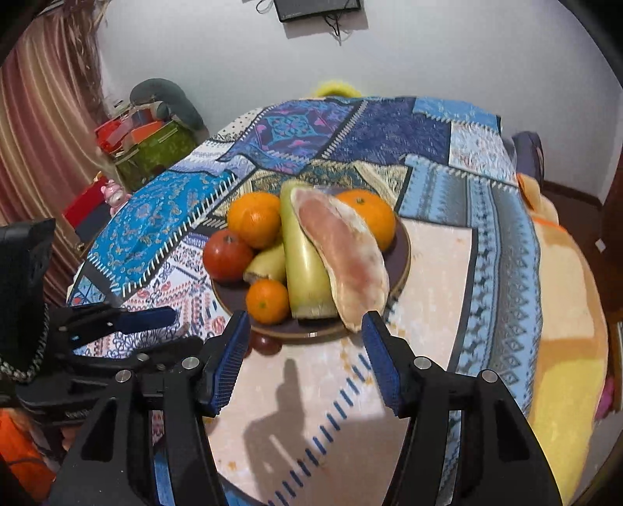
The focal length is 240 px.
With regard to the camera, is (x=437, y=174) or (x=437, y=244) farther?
(x=437, y=174)

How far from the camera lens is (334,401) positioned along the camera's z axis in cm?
14.6

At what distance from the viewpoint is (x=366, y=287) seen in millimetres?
154

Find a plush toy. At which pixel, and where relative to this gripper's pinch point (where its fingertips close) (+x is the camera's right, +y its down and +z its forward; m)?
(115, 195), offset (-0.750, -0.284, 0.588)

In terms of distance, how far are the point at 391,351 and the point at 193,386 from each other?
0.071 meters

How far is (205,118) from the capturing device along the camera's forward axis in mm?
1304

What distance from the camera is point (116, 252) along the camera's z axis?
304 millimetres

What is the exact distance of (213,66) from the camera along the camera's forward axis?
1009mm

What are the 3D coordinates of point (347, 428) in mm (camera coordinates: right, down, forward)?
(29, 116, 131)

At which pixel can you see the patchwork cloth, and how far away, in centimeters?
(389, 129), 37.1 centimeters

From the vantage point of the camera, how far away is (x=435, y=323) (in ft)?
0.544

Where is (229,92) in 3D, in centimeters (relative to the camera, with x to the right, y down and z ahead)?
(-44.9, -99.1, 114.2)

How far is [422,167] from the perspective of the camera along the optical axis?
11.84 inches

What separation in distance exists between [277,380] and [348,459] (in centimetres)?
8.0

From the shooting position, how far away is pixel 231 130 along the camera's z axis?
1.581ft

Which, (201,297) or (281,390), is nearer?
(281,390)

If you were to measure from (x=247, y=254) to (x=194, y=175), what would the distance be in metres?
0.282

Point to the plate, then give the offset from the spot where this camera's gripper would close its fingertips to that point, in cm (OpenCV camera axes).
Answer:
(405,253), offset (8.7, -4.0, 6.6)

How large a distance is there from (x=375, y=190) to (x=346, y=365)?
0.718 ft

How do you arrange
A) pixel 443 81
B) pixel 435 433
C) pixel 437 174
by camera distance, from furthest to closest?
pixel 443 81, pixel 437 174, pixel 435 433
